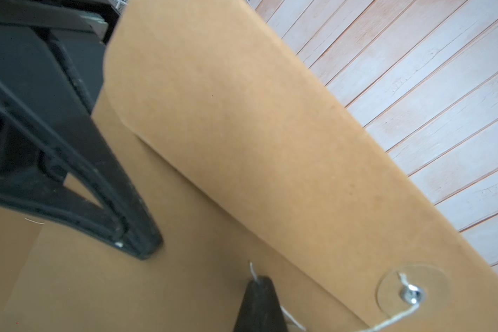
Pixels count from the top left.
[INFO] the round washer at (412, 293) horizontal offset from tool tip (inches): 2.2 right
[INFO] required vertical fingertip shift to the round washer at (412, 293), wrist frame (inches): 0.3 up
